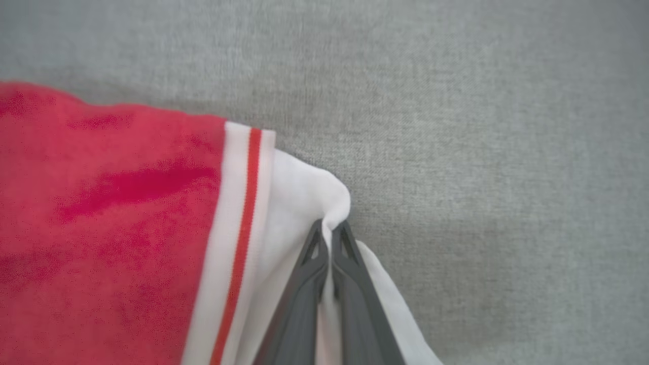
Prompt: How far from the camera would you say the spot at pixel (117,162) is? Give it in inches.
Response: Roughly 3.5 inches from the viewpoint.

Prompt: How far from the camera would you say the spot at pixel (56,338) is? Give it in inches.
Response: Roughly 3.3 inches from the viewpoint.

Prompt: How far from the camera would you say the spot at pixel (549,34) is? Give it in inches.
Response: Roughly 5.4 inches from the viewpoint.

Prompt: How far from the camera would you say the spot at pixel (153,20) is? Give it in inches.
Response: Roughly 4.5 inches from the viewpoint.

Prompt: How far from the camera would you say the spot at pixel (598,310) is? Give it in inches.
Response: Roughly 4.6 inches from the viewpoint.

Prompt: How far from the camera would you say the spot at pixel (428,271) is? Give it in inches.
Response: Roughly 4.2 inches from the viewpoint.

